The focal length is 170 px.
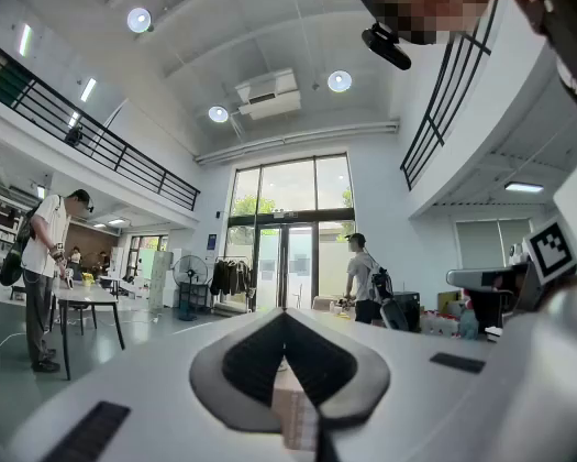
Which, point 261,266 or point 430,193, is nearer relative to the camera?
point 430,193

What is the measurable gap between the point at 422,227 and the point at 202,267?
5411 millimetres

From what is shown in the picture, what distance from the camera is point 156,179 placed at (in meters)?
3.471

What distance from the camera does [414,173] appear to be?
10.670 ft

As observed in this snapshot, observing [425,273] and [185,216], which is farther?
[185,216]

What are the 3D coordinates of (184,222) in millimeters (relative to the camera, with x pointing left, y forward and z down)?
(3085, 4386, -231)

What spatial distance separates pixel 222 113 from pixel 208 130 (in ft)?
5.743

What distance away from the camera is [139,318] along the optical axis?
2.529 metres

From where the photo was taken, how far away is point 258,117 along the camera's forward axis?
3.980 meters

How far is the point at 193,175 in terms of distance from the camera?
4889mm

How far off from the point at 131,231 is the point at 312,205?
771.0 centimetres

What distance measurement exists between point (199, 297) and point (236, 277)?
1.355m

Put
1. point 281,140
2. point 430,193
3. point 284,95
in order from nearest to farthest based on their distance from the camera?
point 430,193, point 284,95, point 281,140

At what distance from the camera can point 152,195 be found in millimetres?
3281

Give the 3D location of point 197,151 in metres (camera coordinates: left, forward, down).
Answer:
(3.102, 4.856, -2.729)

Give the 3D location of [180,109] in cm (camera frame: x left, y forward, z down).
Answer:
(336.5, 389.4, -384.1)

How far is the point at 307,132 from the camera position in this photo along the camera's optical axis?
4045 mm

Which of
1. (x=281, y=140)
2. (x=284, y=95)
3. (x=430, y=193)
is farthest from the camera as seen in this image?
(x=281, y=140)

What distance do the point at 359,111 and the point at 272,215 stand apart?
13.266 feet

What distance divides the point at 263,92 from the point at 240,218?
3265 millimetres

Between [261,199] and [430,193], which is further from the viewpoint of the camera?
[261,199]

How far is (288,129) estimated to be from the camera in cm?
449.0

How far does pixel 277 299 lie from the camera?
394.2 centimetres
